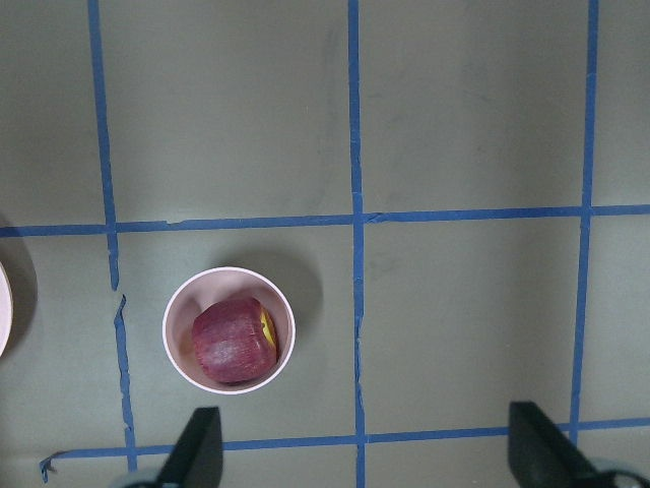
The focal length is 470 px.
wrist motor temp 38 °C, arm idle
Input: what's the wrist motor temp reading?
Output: The wrist motor is at 38 °C.
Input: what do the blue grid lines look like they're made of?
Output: They look like strips of adhesive tape.
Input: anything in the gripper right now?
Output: No, nothing held
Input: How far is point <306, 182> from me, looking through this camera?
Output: About 46.2 centimeters.
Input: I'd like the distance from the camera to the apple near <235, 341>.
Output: About 42.0 centimeters.
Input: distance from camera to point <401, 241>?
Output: About 47.5 centimeters.
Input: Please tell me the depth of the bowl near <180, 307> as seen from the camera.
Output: About 43.6 centimeters.
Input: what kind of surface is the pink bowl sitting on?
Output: It's on a flat, plain greyish-beige surface.
